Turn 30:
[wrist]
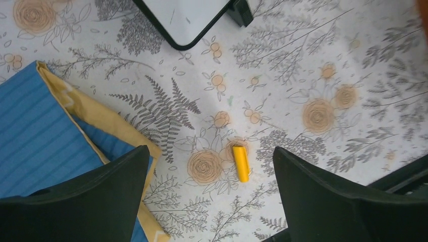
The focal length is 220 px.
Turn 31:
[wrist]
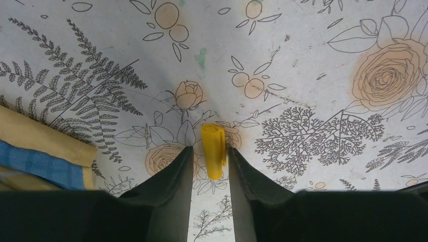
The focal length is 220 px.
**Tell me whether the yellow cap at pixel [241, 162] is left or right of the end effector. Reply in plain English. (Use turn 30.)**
I'm going with right.

